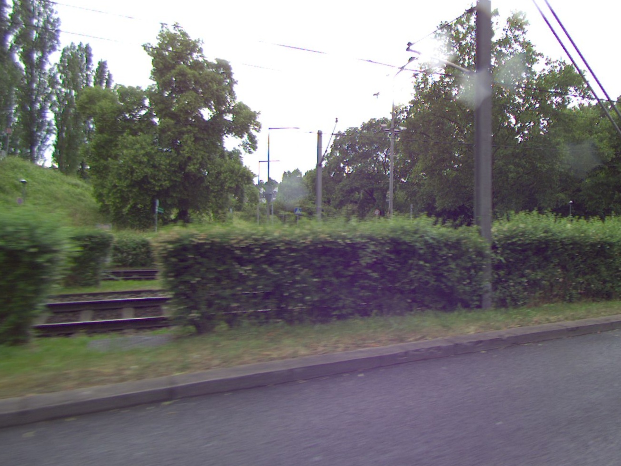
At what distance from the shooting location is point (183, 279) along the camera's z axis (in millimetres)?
6223

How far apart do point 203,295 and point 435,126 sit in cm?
3051

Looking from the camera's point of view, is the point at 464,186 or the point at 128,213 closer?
the point at 128,213

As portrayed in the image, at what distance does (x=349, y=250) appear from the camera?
673 cm

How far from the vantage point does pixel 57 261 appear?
5709mm

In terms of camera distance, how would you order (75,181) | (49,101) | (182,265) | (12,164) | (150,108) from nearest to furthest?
(182,265) < (150,108) < (12,164) < (75,181) < (49,101)

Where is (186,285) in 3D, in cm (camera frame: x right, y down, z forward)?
(-156, 64, 617)

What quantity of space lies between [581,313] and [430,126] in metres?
29.0

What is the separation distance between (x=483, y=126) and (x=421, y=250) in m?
2.42

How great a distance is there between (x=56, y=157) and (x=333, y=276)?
54.6 m

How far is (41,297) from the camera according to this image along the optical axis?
218 inches

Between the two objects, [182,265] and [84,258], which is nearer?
[182,265]

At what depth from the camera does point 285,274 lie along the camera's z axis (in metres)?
6.36

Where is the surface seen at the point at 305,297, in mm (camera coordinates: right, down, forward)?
(-62, 851, 6542)

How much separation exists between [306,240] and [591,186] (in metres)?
35.8

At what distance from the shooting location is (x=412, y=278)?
7.20 m

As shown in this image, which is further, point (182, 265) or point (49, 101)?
point (49, 101)

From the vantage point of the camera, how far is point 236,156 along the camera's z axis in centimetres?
3529

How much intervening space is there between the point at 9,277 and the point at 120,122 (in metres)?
32.9

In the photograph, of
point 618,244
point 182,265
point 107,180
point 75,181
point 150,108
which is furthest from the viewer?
point 75,181

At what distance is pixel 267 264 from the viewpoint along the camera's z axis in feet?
20.5

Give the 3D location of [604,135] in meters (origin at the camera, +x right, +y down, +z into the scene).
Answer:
(20.86, -6.65, 30.90)

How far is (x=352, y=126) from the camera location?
61.2 meters
